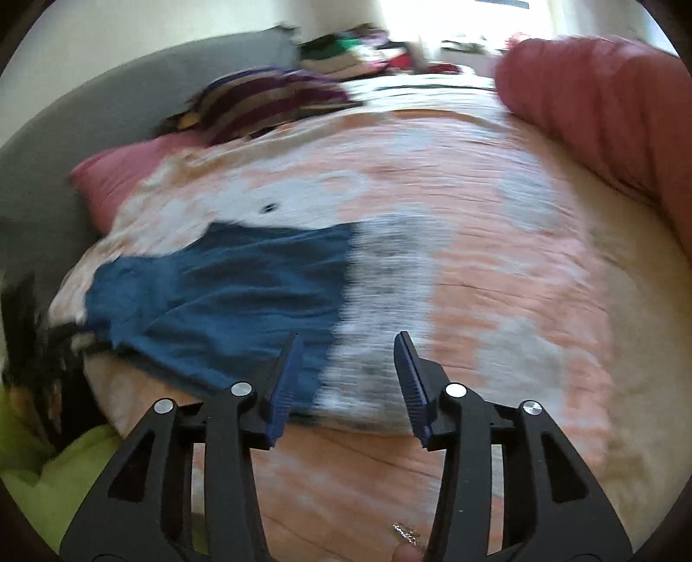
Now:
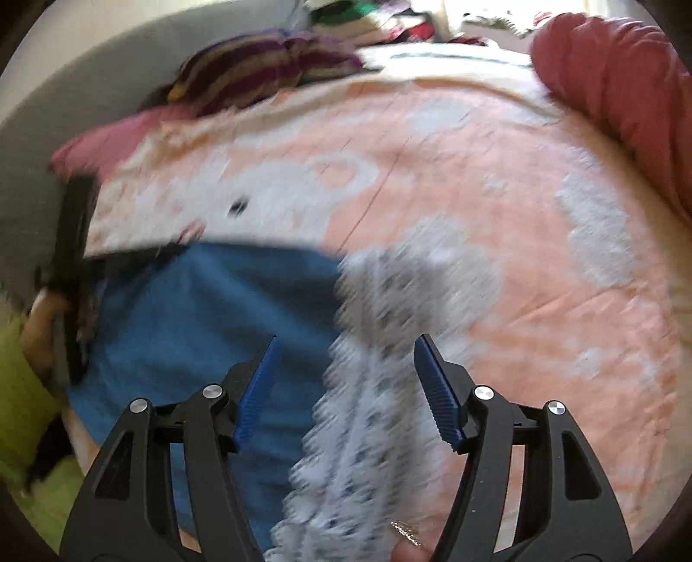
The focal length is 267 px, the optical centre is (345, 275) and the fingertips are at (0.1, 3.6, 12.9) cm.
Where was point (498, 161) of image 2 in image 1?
[458, 168]
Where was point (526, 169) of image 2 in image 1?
[478, 172]
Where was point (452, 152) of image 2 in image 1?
[424, 164]
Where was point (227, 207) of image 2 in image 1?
[257, 209]
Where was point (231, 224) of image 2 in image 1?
[264, 218]
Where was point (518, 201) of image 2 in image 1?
[470, 192]
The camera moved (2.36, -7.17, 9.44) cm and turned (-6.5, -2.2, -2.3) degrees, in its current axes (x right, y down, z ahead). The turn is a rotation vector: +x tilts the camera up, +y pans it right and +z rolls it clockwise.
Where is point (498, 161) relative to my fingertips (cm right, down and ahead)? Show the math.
In image 1: (458, 168)
Lens distortion: too large to triangulate
Depth ≈ 23.9 cm
Right of the camera ≈ 17.0 cm
Down from the camera ≈ -12.6 cm
Offset = (right, down, depth) - fingertips = (17.0, -12.6, 23.9) - (0.1, 3.6, 12.9) = (16.9, -16.2, 11.0) cm
Would closing now pinch that exact spot? no
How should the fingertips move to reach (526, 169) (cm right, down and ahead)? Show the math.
In image 1: (478, 172)
Lens distortion: too large to triangulate
Depth ≈ 22.2 cm
Right of the camera ≈ 19.6 cm
Down from the camera ≈ -11.5 cm
Offset = (right, down, depth) - fingertips = (19.6, -11.5, 22.2) - (0.1, 3.6, 12.9) = (19.5, -15.1, 9.3) cm
Would closing now pinch that exact spot? no
